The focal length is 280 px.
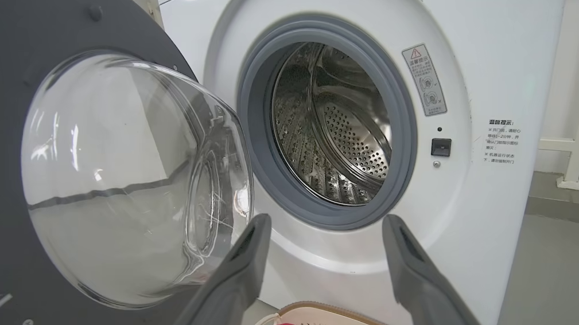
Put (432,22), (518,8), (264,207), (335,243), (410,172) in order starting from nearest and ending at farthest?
(518,8) < (432,22) < (410,172) < (335,243) < (264,207)

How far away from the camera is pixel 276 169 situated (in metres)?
0.59

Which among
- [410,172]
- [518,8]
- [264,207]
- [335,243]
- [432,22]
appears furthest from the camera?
[264,207]

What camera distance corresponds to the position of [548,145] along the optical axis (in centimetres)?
87.1

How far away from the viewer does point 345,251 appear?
0.50 m

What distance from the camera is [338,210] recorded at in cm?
51.5

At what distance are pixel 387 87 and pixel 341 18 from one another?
106 mm

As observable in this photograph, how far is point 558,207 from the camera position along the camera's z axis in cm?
83.9

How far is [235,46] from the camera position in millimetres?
488

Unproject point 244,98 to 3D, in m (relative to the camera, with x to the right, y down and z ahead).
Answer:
(-0.081, -0.115, 0.521)

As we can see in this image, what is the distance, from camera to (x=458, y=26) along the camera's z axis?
0.27 m

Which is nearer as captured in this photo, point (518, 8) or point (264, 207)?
point (518, 8)

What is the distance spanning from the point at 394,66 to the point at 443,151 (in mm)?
123

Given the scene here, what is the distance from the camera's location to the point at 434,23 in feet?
0.95

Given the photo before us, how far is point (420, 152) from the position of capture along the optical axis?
355mm

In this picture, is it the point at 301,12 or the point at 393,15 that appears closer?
the point at 393,15

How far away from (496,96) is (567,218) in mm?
951

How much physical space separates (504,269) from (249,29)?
495 millimetres

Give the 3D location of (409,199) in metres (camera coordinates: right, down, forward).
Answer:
(0.172, 0.054, 0.388)

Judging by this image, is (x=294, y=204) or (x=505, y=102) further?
(x=294, y=204)

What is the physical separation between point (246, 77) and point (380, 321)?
491 mm

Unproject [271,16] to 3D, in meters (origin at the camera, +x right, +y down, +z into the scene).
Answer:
(-0.027, -0.214, 0.422)

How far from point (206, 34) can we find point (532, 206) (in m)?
1.10
